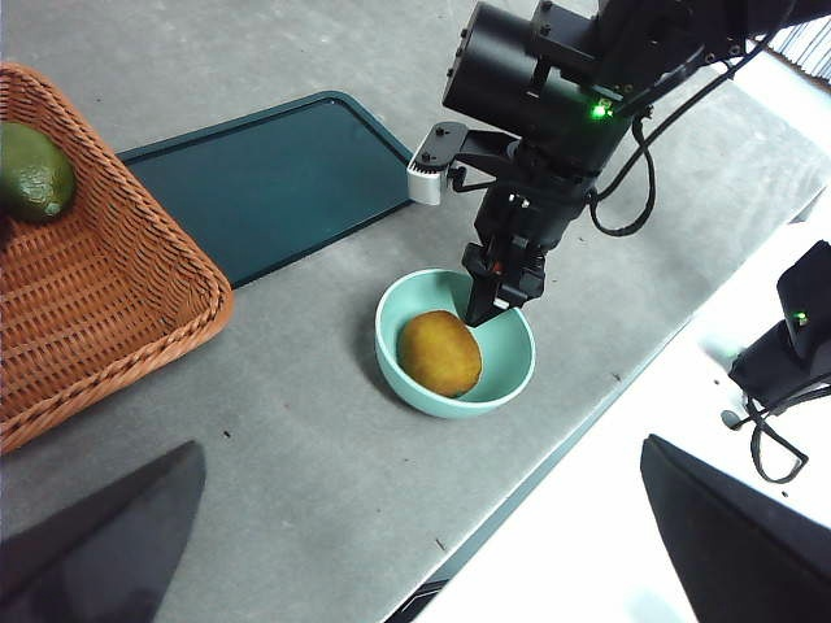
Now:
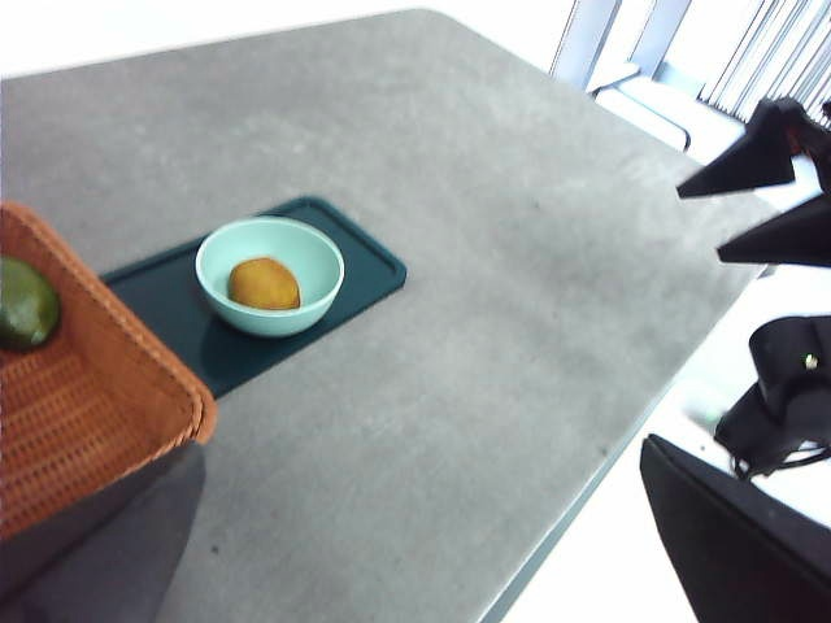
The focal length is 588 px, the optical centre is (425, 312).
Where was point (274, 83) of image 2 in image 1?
out of view
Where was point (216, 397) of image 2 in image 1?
[233, 287]
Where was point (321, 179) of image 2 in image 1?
[348, 75]
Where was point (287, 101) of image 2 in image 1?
out of view
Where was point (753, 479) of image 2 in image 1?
[765, 420]
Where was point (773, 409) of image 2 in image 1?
[799, 352]
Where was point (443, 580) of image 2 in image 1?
[448, 483]
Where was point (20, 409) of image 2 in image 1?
[30, 282]
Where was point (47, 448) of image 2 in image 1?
[57, 323]
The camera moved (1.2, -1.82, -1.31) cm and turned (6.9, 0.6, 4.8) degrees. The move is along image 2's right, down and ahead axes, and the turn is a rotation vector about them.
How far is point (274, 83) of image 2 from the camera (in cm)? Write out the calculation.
In image 1: out of view, so can't triangulate
Estimated depth ≈ 83.5 cm
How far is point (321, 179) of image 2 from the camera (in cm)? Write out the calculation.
In image 1: (348, 75)
Lens distortion: small
Without the rotation = (348, 75) rotated by (-6.9, -0.6, -4.8) degrees = (329, 161)
Shift in y = 161 - 179 = -18 px
Pixels from centre = 161 - 312 = -151 px
Depth = (focal length × move down - pixels from centre × move ahead) / shift = (588 × (-1.82) - (-151) × (-1.31)) / (-18) = (-1070.16 - 197.81) / (-18) = -1267.97 / (-18) = 70.4 cm
